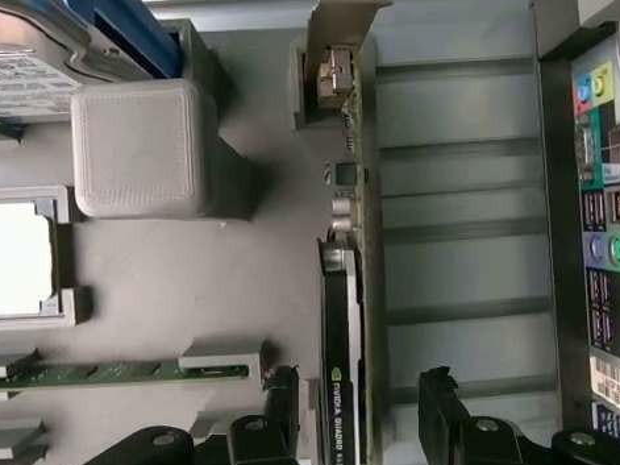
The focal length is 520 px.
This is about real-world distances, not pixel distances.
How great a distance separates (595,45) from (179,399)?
0.246 metres

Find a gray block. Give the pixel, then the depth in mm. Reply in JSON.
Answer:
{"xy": [140, 148], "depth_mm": 109}

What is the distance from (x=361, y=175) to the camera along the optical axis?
6.67 inches

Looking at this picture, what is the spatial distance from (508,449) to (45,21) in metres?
0.141

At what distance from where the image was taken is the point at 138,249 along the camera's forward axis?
252 millimetres

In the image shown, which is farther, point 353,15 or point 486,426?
point 353,15

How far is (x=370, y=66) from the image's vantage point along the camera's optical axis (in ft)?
0.811

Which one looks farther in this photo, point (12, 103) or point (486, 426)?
point (12, 103)

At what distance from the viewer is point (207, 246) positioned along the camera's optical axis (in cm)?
25.1

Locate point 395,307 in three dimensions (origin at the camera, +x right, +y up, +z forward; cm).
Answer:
(4.2, -3.7, 25.5)

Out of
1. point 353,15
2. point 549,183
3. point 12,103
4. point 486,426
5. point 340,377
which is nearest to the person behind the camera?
point 486,426

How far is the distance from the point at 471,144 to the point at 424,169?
0.087 ft

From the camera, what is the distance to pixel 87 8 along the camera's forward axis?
13.0cm

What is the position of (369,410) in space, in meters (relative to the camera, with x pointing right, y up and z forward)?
(0.020, -0.061, 0.176)

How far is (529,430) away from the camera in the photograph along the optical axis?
9.98 inches

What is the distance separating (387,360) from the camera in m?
0.253

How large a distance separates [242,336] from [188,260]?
45mm

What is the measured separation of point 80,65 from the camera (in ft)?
0.530
